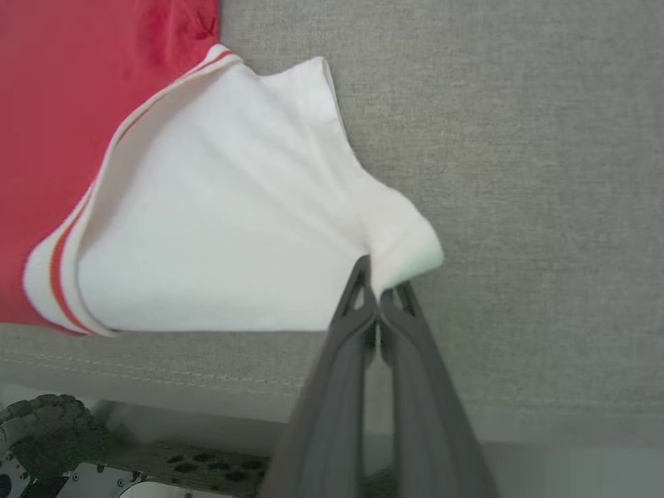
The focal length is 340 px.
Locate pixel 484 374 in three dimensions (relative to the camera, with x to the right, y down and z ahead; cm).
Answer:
(6.6, 5.4, 14.0)

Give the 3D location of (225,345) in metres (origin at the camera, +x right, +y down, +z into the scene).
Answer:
(-0.049, 0.045, 0.166)

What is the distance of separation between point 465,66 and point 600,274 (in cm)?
11.5

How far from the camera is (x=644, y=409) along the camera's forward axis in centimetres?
12.5

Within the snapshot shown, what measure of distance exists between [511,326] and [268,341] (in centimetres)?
10.9

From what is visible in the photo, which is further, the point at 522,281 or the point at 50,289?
the point at 50,289

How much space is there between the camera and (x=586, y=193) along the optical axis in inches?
5.38

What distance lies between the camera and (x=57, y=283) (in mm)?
169

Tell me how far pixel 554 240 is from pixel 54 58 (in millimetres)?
284

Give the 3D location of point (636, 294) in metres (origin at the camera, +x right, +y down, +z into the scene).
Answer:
(0.130, 0.020, 0.128)

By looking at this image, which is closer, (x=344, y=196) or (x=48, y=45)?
(x=344, y=196)

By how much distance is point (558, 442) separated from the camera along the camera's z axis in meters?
0.13

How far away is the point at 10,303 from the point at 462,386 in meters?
0.22

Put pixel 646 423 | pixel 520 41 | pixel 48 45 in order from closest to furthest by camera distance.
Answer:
1. pixel 646 423
2. pixel 520 41
3. pixel 48 45

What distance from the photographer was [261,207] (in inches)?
6.25

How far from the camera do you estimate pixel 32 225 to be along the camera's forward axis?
18.7 cm

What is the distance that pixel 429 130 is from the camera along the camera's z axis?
155mm

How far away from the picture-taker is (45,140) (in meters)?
0.20

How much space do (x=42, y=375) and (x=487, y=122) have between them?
254 mm

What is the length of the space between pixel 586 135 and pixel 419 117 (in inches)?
3.02

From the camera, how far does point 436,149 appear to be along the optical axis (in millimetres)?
153

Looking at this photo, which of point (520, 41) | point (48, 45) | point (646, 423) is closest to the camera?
point (646, 423)
